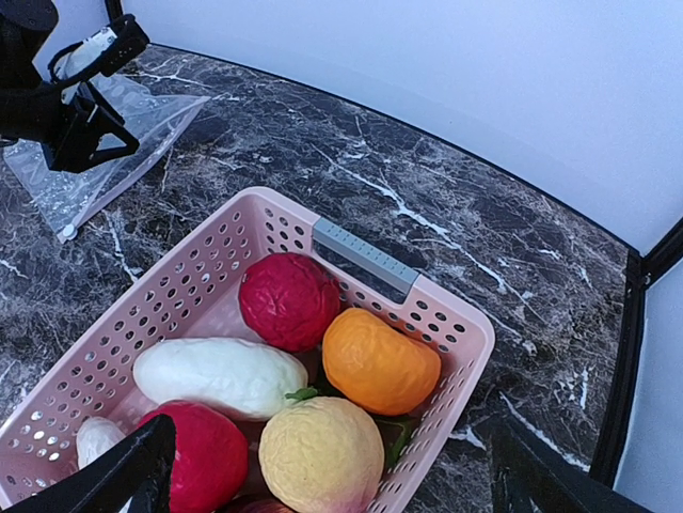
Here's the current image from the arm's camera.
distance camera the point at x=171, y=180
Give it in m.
0.392 m, roughly.
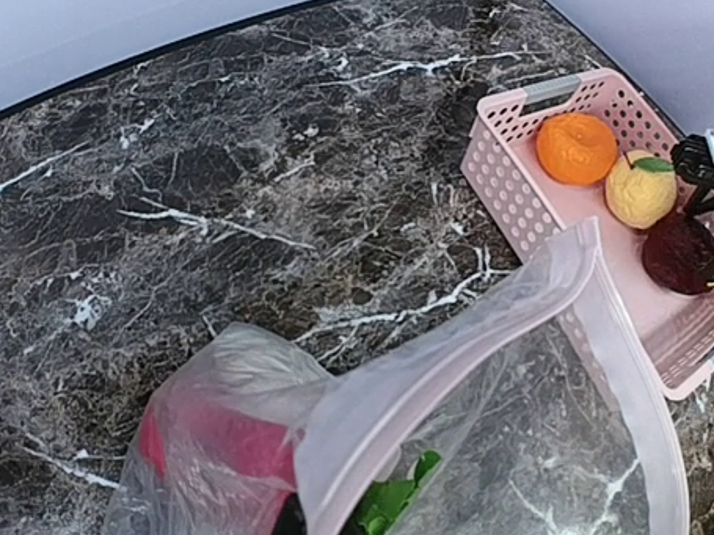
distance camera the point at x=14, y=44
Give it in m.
0.425 m, roughly.
